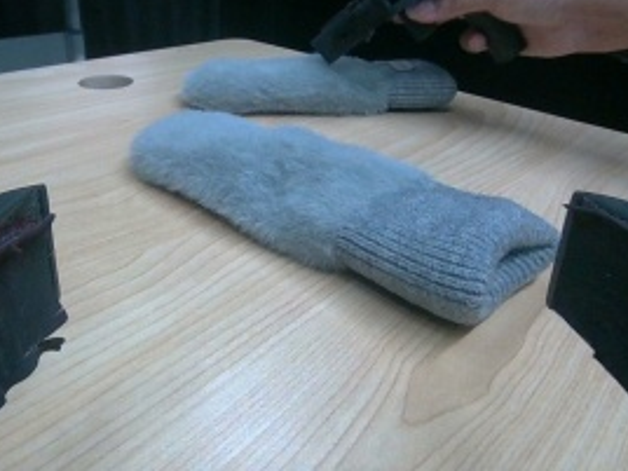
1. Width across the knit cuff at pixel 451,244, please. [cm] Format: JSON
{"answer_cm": 6.8}
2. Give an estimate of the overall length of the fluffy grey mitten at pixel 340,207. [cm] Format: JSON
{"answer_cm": 21.2}
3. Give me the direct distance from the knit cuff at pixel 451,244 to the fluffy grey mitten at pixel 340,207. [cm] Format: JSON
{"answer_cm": 5.2}
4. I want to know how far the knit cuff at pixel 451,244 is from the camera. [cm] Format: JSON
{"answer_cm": 18.7}
